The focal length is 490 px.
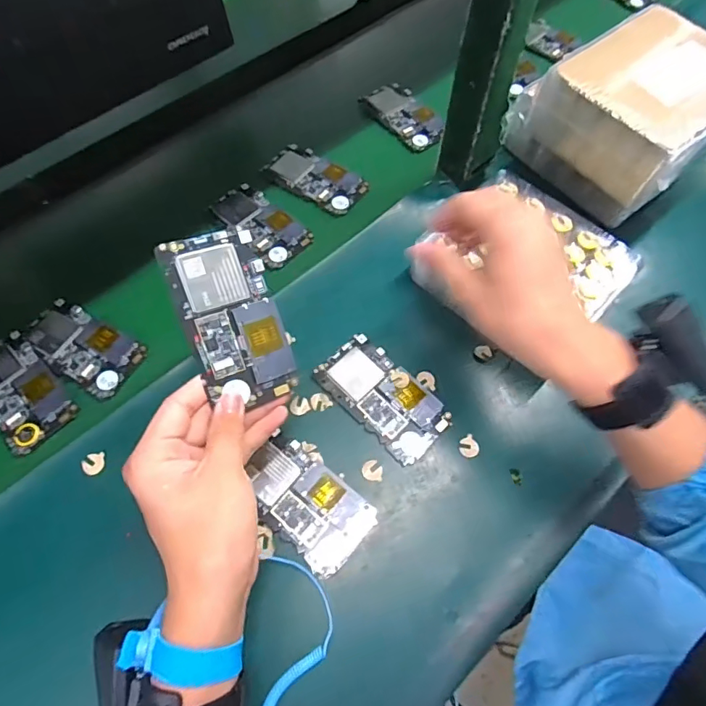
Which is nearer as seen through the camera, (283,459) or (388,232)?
(283,459)

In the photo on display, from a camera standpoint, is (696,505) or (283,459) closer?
(696,505)

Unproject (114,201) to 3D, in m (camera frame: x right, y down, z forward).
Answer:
(-0.332, -0.212, 0.689)

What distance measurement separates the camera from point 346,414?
45.4 cm

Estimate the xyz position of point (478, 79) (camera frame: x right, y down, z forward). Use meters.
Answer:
(0.116, -0.254, 0.457)

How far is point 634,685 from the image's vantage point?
45.9 cm

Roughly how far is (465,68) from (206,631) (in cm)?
49.7

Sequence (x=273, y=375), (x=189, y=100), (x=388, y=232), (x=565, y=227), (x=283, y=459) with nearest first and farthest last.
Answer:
(x=273, y=375)
(x=283, y=459)
(x=565, y=227)
(x=388, y=232)
(x=189, y=100)

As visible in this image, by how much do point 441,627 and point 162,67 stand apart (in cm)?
64.8

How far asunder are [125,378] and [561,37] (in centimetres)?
76.7

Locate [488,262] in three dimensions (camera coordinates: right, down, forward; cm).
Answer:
(9.5, -6.3, 34.3)

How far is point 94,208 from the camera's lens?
0.670 m

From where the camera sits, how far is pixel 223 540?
0.947ft

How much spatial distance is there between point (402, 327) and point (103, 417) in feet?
1.026

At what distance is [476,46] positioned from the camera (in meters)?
0.436

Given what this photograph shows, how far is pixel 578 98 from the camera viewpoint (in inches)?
17.62

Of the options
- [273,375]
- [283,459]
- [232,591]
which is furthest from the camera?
[283,459]

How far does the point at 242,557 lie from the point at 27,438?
277mm

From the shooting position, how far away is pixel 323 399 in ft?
1.511

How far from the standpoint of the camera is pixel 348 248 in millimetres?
538

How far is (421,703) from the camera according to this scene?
362 millimetres

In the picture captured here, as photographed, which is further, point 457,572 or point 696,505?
point 457,572

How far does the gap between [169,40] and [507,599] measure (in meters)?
0.669
